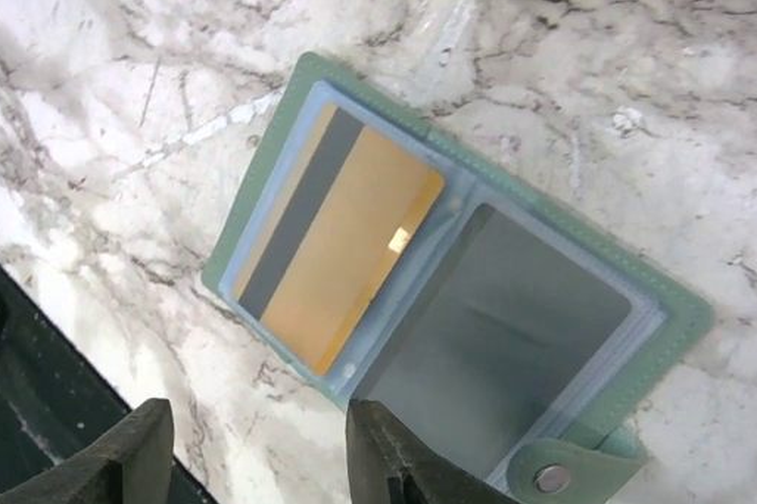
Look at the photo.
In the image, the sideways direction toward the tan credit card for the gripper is right.
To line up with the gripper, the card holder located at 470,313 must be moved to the left in this image.
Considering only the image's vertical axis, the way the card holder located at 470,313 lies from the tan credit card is down.
